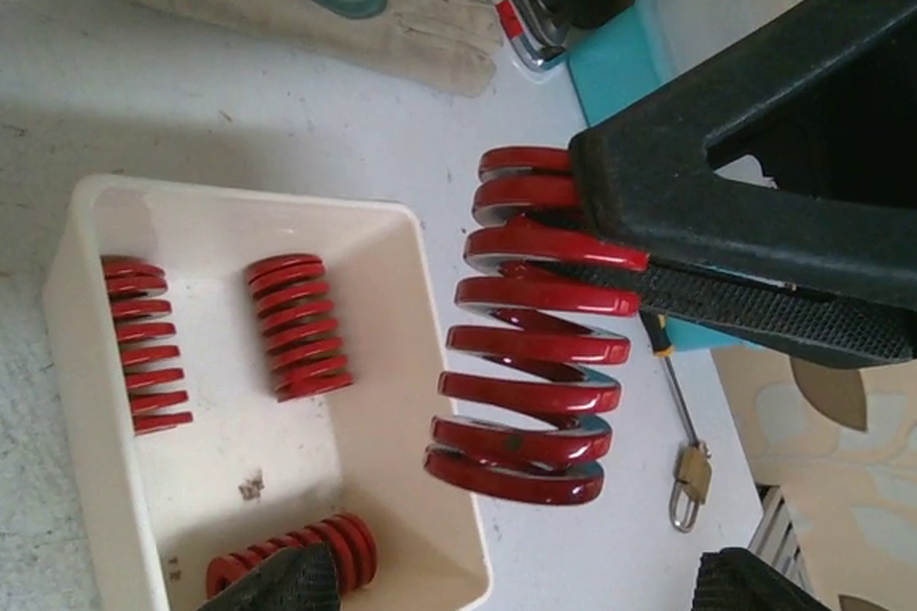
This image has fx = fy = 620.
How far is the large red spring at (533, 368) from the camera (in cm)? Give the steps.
Physical size ≈ 4.4 cm
Endpoints: (509, 499), (571, 175)
Apparent size = sqrt((571 - 509)^2 + (499 - 175)^2) = 330 px
Depth = focal length * physical size / apparent size = 620 * 4.4 / 330 = 8.3 cm
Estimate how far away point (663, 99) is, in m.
0.078
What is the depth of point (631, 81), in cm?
44.1
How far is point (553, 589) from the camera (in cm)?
35.6
